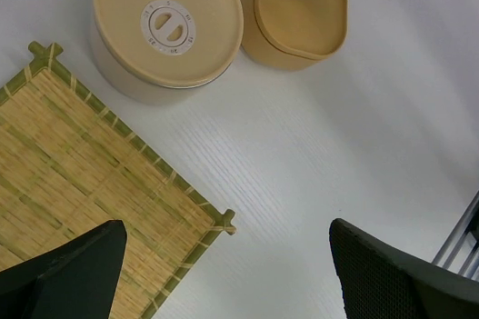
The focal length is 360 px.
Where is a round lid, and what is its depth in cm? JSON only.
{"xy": [169, 21], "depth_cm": 26.6}
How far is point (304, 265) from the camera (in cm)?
38.3
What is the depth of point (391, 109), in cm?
44.4
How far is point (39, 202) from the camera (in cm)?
28.1
